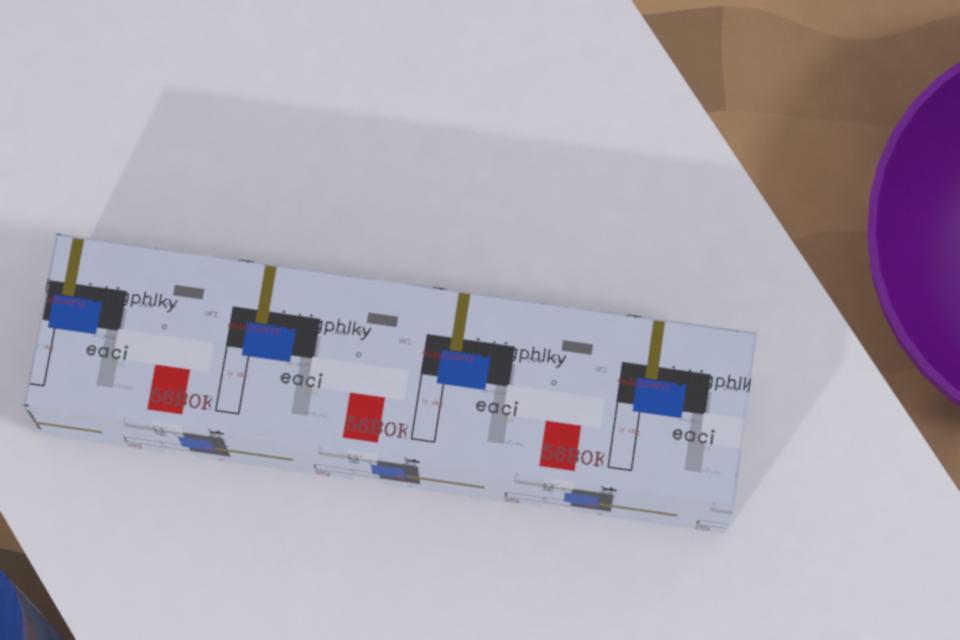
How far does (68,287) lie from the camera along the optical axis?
83.4cm

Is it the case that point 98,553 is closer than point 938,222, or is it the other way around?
point 98,553

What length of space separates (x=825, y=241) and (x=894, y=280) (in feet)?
0.144

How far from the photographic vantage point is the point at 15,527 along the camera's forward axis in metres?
0.856

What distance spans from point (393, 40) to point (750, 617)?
0.191m

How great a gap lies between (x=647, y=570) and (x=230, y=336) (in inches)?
5.09

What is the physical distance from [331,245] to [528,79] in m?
0.073

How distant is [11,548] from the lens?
115.5 centimetres

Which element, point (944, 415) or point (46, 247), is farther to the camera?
point (944, 415)

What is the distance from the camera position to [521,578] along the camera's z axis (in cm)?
85.1

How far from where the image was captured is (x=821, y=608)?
2.784ft

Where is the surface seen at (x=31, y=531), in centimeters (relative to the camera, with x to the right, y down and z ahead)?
(-12.2, 5.7, 85.6)

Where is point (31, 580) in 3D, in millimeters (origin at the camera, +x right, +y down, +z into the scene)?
(-164, 95, 1152)

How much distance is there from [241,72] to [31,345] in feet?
0.318

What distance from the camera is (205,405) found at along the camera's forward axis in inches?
32.52

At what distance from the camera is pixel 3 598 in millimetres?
1004

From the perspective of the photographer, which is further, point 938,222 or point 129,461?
point 938,222

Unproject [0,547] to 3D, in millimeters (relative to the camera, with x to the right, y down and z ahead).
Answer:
(-175, 83, 1155)

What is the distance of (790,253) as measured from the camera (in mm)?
873

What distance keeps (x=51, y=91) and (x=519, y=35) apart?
0.435 feet

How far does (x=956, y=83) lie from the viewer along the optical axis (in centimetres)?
114.1
